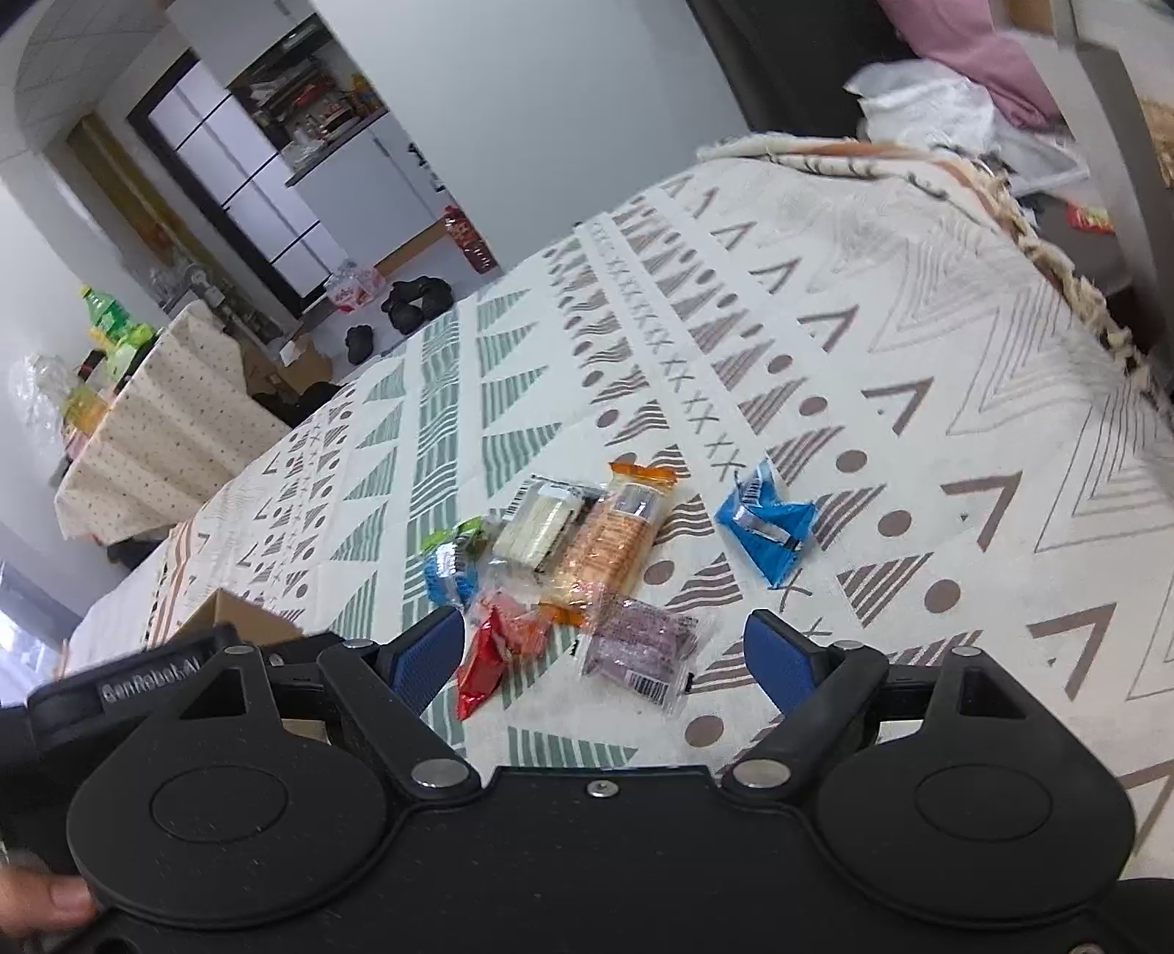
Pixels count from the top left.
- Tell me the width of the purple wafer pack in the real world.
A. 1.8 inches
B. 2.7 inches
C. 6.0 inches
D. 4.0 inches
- A.
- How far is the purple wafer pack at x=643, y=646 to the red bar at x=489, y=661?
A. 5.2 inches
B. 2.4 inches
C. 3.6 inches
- C.
